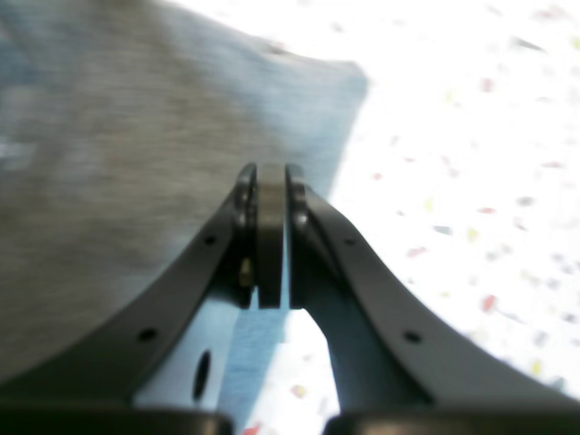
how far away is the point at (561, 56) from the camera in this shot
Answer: 0.219 metres
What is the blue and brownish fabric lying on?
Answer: A white speckled surface
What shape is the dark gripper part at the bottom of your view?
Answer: Tapered, narrowing towards the top
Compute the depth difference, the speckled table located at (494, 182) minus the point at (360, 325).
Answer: 0.158 metres
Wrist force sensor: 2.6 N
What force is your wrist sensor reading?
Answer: 2.6 N
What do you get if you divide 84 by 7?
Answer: Dividing 84 by 7 gives 12.
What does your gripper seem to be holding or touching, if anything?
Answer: Can't tell; it's over some cloth
